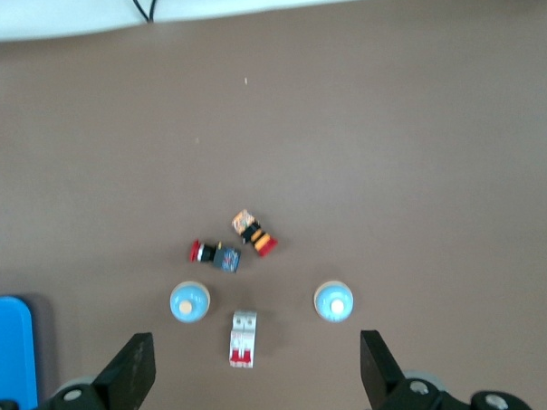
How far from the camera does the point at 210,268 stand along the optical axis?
1.915 ft

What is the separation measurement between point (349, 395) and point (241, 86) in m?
0.551

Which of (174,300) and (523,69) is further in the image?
(523,69)

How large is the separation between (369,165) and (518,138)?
10.24 inches

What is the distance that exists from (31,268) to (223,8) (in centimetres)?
53.8

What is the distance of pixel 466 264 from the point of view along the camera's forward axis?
1.919 ft

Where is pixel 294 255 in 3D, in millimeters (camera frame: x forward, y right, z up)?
(585, 36, -85)

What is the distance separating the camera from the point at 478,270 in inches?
23.02

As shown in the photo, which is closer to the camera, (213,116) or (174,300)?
(174,300)

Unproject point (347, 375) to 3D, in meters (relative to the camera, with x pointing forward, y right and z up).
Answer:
(0.584, 0.125, -0.289)

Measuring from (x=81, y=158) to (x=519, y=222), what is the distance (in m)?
0.747

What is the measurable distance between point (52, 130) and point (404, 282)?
2.099ft

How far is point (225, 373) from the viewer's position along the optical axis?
1.912 feet

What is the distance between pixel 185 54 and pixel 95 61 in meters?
0.149

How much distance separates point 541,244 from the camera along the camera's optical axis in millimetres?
585

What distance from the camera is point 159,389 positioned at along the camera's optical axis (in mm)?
582

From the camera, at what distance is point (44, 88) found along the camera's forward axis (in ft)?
1.922

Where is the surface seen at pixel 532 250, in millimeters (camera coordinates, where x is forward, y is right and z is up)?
(585, 443, -78)

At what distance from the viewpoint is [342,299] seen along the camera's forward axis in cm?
54.6

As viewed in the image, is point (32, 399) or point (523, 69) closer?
point (32, 399)

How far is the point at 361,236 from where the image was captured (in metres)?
0.585
